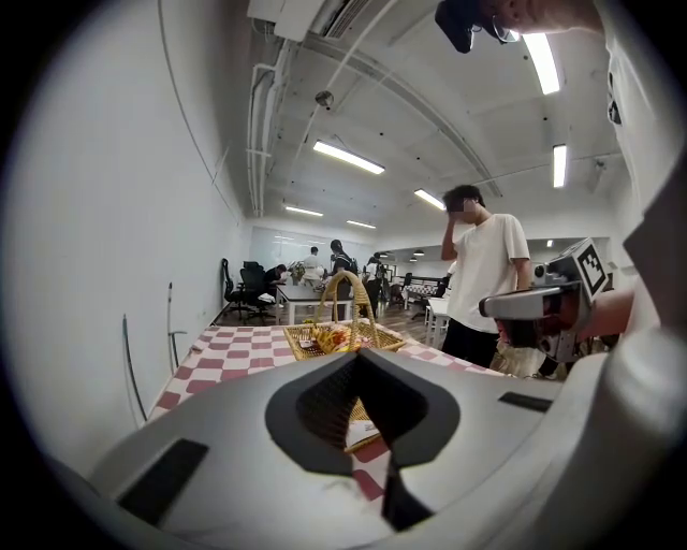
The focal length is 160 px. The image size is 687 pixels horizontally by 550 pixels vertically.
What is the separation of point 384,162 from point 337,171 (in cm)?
125.8

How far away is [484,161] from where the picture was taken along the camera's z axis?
2339 millimetres

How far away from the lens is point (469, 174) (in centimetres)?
302.2

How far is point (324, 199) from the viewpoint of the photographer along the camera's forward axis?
17.594ft

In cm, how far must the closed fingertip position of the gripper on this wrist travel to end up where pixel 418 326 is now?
373.4

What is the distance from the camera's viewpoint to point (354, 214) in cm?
621.9

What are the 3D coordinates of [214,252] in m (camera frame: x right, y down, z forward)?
(-2.247, -0.258, 2.077)

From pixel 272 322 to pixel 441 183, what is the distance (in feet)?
16.60

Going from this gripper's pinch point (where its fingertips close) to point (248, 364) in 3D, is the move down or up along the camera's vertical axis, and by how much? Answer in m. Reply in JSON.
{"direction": "down", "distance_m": 0.272}

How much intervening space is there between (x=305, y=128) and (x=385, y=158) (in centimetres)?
177.7

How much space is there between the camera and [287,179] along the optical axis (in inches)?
166.15

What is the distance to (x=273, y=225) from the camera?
505.5 centimetres

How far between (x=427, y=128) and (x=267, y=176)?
12.903 ft

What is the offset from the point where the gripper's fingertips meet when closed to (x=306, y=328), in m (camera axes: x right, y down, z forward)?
(-0.115, 0.074, 0.220)

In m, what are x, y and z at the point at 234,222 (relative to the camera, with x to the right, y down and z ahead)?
(-2.758, -1.055, 3.100)

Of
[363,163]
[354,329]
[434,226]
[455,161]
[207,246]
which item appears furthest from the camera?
[434,226]

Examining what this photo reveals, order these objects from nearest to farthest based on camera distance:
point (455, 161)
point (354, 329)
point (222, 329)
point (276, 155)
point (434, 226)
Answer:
point (354, 329) < point (222, 329) < point (455, 161) < point (276, 155) < point (434, 226)

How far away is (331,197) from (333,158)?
2.08 metres

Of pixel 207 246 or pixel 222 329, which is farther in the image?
pixel 207 246

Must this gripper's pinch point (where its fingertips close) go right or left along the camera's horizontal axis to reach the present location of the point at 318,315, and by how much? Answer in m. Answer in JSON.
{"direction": "left", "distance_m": 0.091}

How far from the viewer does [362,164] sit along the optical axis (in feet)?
7.61

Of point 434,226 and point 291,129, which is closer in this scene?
point 291,129

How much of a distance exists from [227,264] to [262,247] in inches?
97.98

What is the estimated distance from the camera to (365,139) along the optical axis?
8.563ft

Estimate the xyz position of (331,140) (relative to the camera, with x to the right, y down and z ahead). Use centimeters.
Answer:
(-49.1, -255.7, 268.5)

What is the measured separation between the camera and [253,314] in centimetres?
272.6

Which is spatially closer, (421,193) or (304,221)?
(421,193)
